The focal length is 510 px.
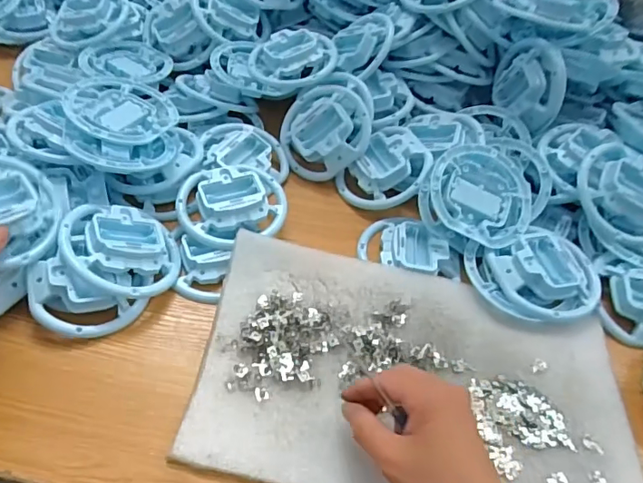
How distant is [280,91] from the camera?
1.861ft

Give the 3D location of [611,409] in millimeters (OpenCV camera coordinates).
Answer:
(228, 133, 416)

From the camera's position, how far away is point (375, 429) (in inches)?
12.66

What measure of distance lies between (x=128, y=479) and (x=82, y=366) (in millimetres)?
98

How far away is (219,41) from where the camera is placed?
0.597m

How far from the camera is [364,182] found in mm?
534

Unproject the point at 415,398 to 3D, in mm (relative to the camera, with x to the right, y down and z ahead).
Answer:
(57, 95, 311)

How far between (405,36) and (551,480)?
1.511 feet

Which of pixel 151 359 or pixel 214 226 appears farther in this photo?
pixel 214 226

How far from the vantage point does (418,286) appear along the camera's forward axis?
465 mm

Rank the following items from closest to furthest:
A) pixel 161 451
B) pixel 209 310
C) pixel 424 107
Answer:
pixel 161 451, pixel 209 310, pixel 424 107

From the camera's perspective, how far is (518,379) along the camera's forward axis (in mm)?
422

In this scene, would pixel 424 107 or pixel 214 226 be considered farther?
pixel 424 107

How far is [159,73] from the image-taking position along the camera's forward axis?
57.9 centimetres

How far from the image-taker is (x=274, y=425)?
366mm

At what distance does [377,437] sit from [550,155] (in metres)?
0.366

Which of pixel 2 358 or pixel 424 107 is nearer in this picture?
pixel 2 358

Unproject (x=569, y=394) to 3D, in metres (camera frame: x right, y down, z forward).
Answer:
(0.200, 0.123, 0.424)

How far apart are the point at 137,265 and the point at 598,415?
1.270 ft

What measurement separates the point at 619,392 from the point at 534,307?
0.090m

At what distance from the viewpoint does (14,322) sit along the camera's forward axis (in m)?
0.399

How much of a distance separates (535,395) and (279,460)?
20.8cm

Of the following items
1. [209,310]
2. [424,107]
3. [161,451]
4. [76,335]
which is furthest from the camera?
[424,107]
